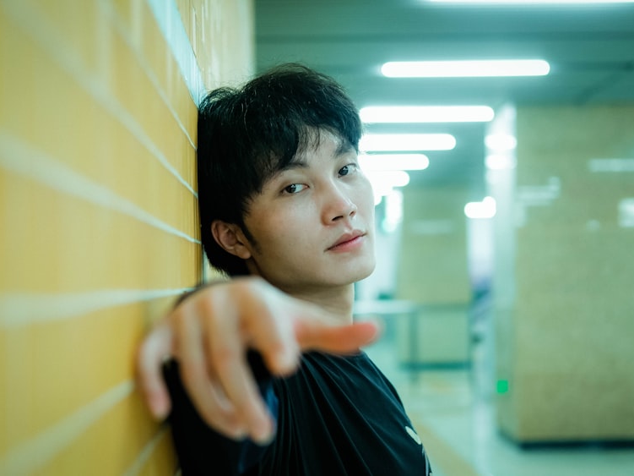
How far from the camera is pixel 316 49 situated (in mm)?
4591

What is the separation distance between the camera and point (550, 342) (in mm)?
6145

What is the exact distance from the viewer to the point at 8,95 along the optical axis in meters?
0.39

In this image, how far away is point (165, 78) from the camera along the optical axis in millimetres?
916

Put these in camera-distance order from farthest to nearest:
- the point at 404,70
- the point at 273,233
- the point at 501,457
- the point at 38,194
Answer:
the point at 501,457 > the point at 404,70 > the point at 273,233 > the point at 38,194

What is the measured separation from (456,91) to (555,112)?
1280 mm

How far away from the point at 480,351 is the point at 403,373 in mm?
3049

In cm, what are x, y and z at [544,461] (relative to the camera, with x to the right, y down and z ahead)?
(208, 205, 580)

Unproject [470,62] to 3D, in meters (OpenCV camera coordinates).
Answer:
(1.17, -1.34, 4.84)

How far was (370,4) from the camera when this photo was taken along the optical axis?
12.3ft

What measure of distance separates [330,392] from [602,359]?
5.67 meters

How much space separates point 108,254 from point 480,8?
3.67 metres

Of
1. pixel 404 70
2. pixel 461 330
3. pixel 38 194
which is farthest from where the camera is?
pixel 461 330

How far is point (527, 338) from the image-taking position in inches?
243

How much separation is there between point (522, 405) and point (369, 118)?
3.22 metres

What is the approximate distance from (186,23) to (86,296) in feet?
2.51

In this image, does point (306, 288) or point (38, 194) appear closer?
point (38, 194)

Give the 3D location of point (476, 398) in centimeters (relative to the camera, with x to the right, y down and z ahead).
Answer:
(228, 229, 903)

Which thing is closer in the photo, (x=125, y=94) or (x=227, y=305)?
(x=227, y=305)

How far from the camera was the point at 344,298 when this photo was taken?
1.47 metres

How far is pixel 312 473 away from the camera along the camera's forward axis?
3.44 ft

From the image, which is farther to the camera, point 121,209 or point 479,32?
point 479,32

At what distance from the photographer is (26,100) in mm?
414
